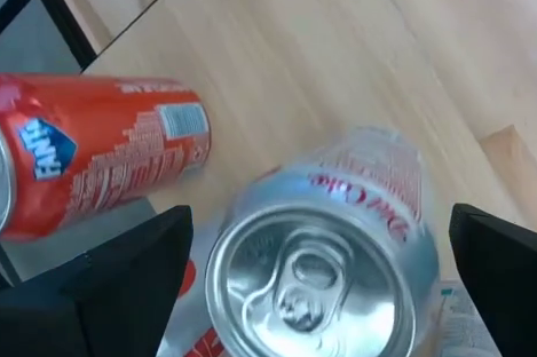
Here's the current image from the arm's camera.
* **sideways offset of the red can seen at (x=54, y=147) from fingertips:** 9.3cm left
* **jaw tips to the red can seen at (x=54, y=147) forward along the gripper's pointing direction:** 2.7cm
